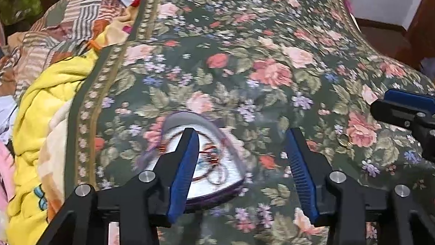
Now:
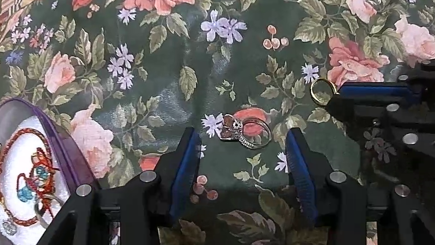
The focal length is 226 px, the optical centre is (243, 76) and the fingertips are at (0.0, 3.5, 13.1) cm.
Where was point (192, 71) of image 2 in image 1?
[287, 119]
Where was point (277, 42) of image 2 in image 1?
[324, 112]
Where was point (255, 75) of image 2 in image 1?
[313, 126]
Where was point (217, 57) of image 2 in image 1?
[297, 114]
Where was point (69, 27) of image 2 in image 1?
[207, 77]
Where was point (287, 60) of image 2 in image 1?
[328, 121]
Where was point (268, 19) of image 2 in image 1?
[321, 99]
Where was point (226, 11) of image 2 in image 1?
[304, 93]
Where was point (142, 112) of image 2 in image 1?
[259, 134]
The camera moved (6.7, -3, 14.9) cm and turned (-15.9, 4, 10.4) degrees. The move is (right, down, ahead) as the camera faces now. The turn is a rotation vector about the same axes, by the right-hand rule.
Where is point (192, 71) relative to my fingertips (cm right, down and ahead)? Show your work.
In image 1: (287, 119)
Lens distortion: small
With the camera's turn undone = (287, 119) rotated by (15.9, -4, -10.4) degrees = (272, 49)
Disparity in x = 272 - 192 = 80 px
Pixels from centre = 272 - 243 = 29 px
Depth = (focal length · move right - pixels from centre · move ahead) / disparity = (226 · 6.7 - 29 · 14.9) / 80 = (1514.2 - 432.1) / 80 = 1082.1 / 80 = 13.5 cm
Right of the camera = (x - centre x) · depth / focal length = (192 - 243) · 13.5 / 226 = -3.0 cm
Down from the camera = (y - centre y) · depth / focal length = (71 - 76) · 13.5 / 226 = -0.3 cm
From the fingertips = (right, down, depth) - fingertips = (-3.0, -0.3, 13.5) - (0.0, 3.5, 13.1) = (-3.0, -3.8, 0.4) cm
Between the fingers? no
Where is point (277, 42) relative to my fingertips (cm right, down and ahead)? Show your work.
In image 1: (324, 112)
Lens distortion: too large to triangulate
Estimated depth ≈ 15.2 cm
Right of the camera = (x - centre x) · depth / focal length = (277 - 243) · 15.2 / 226 = 2.3 cm
Down from the camera = (y - centre y) · depth / focal length = (42 - 76) · 15.2 / 226 = -2.3 cm
From the fingertips = (right, down, depth) - fingertips = (2.3, -2.3, 15.2) - (0.0, 3.5, 13.1) = (2.3, -5.8, 2.1) cm
Between the fingers? no
